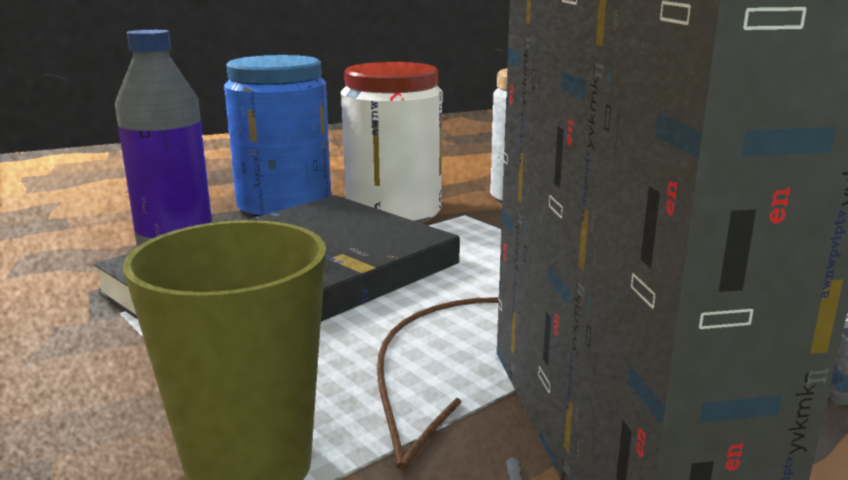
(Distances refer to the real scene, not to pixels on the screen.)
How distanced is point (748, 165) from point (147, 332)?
22.4cm

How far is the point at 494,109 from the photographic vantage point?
27.22 inches

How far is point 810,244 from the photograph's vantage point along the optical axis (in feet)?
0.717

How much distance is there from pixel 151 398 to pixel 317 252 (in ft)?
0.511

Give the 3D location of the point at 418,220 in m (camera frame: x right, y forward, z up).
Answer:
(-0.005, 0.652, 0.017)

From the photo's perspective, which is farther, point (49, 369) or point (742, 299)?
point (49, 369)

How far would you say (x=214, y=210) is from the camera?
69.8 cm

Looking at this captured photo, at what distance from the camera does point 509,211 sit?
0.396 meters

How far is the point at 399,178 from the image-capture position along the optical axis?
2.073 feet

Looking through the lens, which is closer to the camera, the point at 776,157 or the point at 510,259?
the point at 776,157

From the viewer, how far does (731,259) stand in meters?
0.216

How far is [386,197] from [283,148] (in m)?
0.100

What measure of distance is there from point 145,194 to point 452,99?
619 mm

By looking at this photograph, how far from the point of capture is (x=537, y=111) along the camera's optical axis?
1.110 feet

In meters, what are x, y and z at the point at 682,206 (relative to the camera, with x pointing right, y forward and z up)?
(0.074, 0.213, 0.010)

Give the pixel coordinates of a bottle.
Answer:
(161, 141)

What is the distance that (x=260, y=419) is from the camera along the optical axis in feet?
0.994

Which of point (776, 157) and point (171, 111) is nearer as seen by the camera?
point (776, 157)

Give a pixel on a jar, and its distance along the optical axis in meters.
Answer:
(393, 138), 0.619 meters
